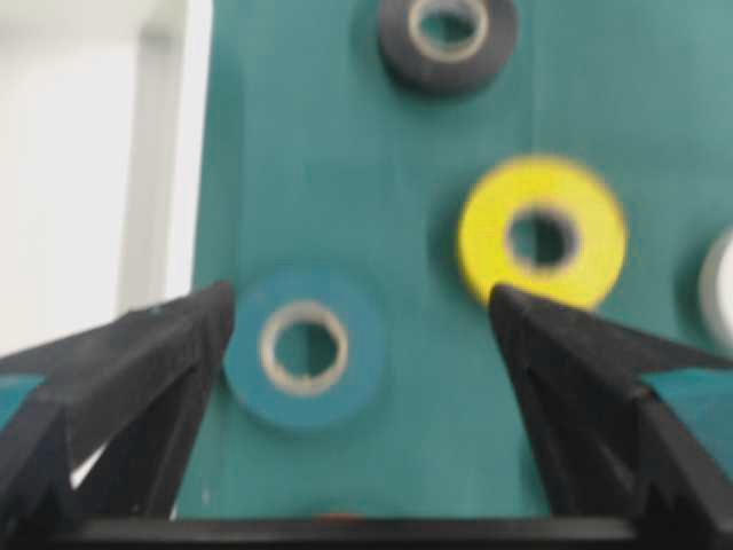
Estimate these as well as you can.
Question: Distance, point (16, 38) to point (335, 508) in m?
Answer: 0.272 m

Question: am i right that point (627, 335) is further from camera than point (329, 299)
Reply YES or NO.
Answer: NO

Question: What's the distance between point (606, 85) and point (33, 79) in m?
Answer: 0.281 m

